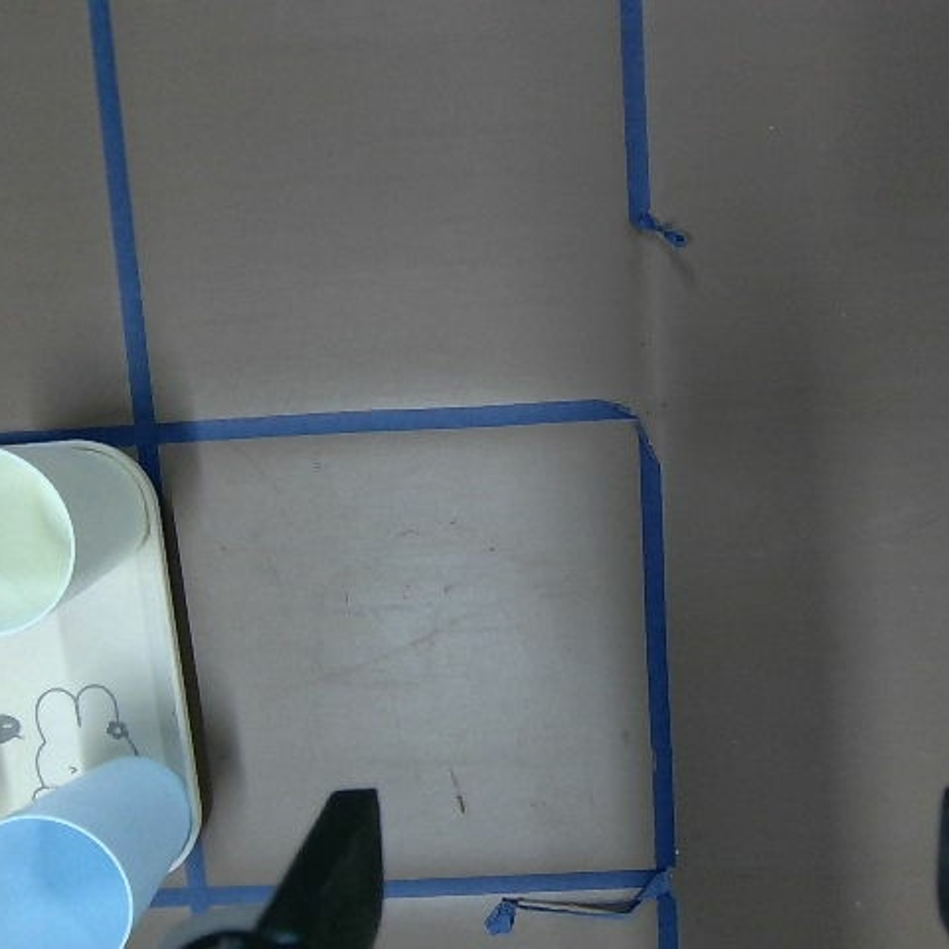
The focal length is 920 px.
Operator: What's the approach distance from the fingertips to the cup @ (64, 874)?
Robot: Approximately 25.7 cm.
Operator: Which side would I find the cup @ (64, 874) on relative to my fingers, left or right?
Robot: Left.
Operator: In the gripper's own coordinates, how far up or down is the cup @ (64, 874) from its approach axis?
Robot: Down: 16.2 cm.
